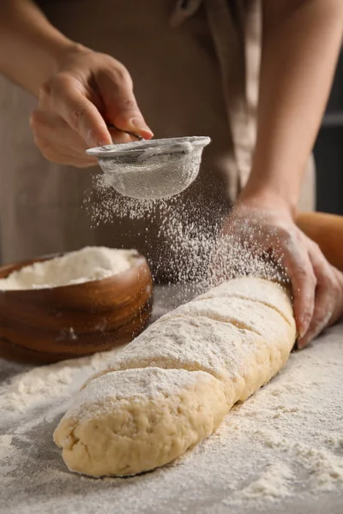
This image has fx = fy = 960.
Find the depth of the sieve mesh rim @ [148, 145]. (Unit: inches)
24.9 in.
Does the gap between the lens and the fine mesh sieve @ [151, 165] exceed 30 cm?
Yep.
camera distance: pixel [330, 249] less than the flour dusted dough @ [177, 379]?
Nope.
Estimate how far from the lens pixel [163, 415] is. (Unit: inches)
22.7 in.
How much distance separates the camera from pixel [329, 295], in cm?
77.7 cm.
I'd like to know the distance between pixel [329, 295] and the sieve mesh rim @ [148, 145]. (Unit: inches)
9.0 in.
